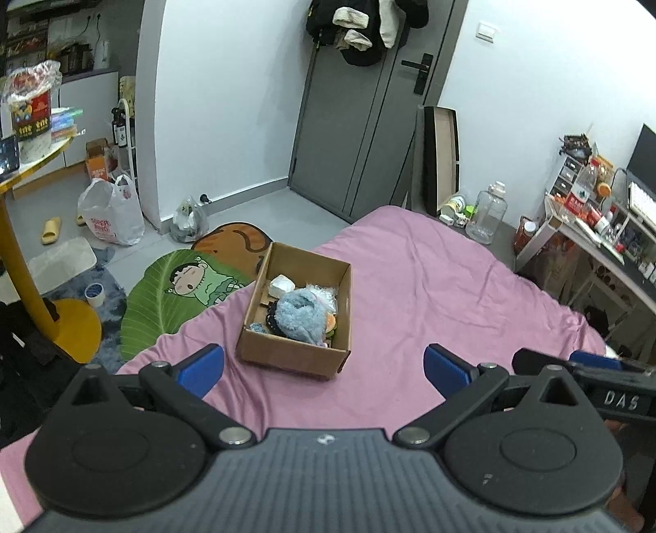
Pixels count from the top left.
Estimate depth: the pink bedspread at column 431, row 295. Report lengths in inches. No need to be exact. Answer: 26 inches
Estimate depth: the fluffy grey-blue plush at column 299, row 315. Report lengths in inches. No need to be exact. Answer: 18 inches
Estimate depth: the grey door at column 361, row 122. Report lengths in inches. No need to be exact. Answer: 58 inches
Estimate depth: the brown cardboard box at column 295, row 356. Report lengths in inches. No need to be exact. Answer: 17 inches
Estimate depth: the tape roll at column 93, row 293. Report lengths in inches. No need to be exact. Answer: 37 inches
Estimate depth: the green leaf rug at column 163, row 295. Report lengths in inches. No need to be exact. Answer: 42 inches
